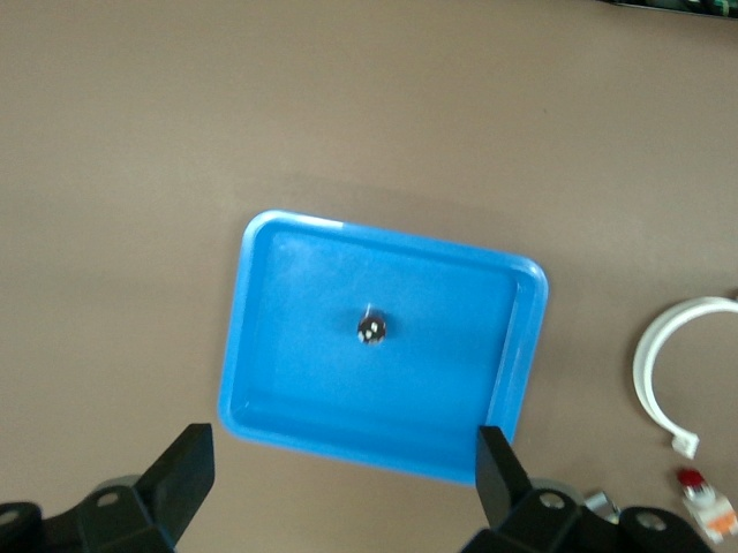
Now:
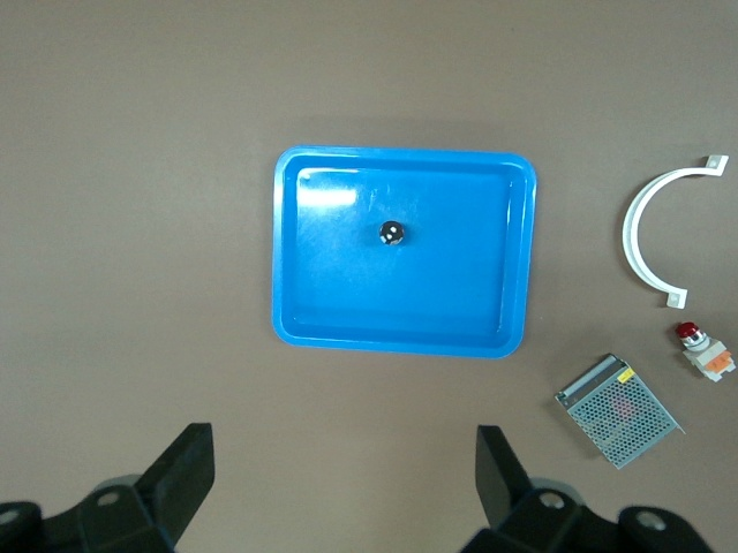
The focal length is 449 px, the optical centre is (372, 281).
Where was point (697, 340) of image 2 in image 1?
[701, 493]
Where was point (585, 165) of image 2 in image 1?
[604, 277]
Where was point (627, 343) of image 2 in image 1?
[621, 481]
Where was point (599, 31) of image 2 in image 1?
[641, 129]
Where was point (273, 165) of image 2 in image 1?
[244, 225]
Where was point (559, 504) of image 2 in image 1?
on the gripper
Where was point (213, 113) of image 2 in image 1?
[181, 152]
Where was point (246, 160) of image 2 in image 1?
[212, 213]
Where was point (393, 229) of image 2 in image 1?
[374, 326]
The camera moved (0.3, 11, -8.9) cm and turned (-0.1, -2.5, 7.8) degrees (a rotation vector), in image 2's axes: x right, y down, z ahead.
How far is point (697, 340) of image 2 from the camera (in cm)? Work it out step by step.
Same point in image 1: (701, 493)
Lens distortion: small
Corrected for the turn = (701, 493) rotated by (0.1, 2.5, -7.8) degrees = (759, 450)
Shift in y = 450 - 340 = 110 px
Pixels from centre = 450 - 281 = 169 px
Depth = (focal length * move down - pixels from centre * move ahead) / shift = (449 * 11 - 169 * (-8.9)) / 110 = (4939 - (-1504.1)) / 110 = 6443.1 / 110 = 58.6 cm
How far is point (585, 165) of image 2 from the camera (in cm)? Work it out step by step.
Same point in image 1: (604, 277)
Lens distortion: small
Corrected for the turn = (604, 277) rotated by (0.1, 2.5, -7.8) degrees = (627, 243)
Shift in y = 243 - 165 = 78 px
Pixels from centre = 243 - 281 = -38 px
Depth = (focal length * move down - pixels from centre * move ahead) / shift = (449 * 11 - (-38) * (-8.9)) / 78 = (4939 - 338.2) / 78 = 4600.8 / 78 = 59.0 cm
